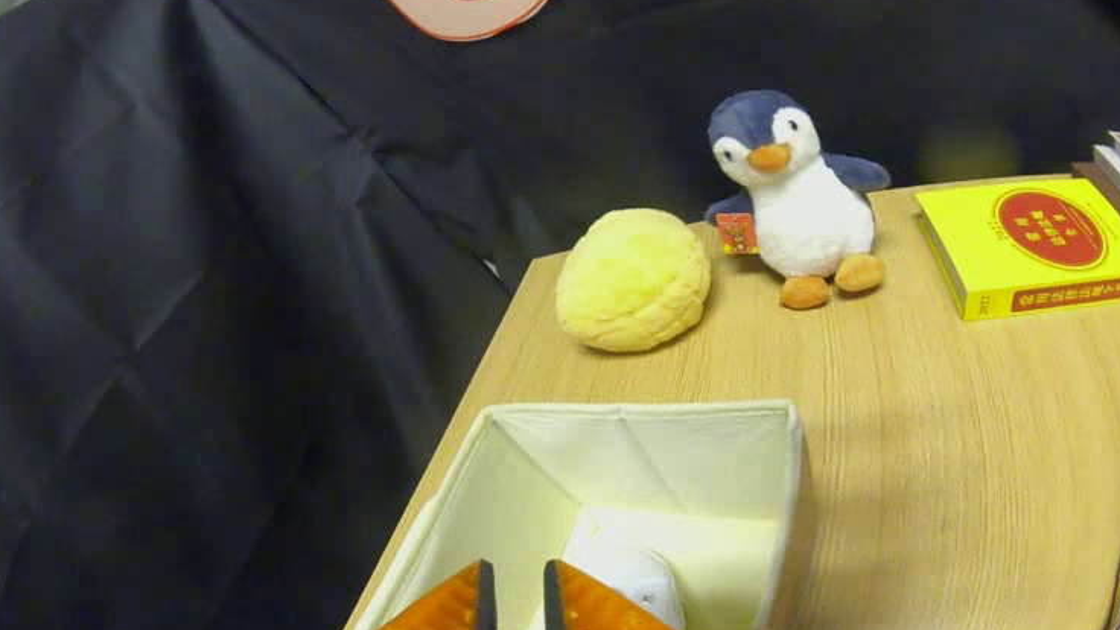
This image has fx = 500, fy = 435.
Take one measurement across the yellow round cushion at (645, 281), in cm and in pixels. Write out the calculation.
True span ~ 15.5 cm
Opposite edges: (557, 281), (711, 281)
Span in pixels = 711 - 557 = 154 px
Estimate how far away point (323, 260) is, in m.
0.89
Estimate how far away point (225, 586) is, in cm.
72.3
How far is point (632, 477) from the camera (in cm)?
32.6
